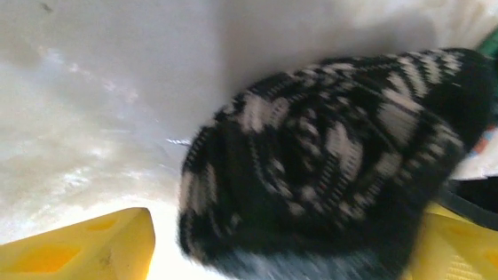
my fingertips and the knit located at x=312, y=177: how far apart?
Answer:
approx. 27 millimeters
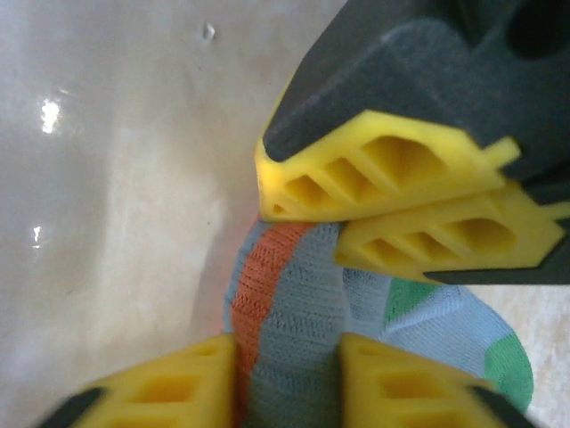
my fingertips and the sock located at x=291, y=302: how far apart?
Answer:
approx. 18 millimeters
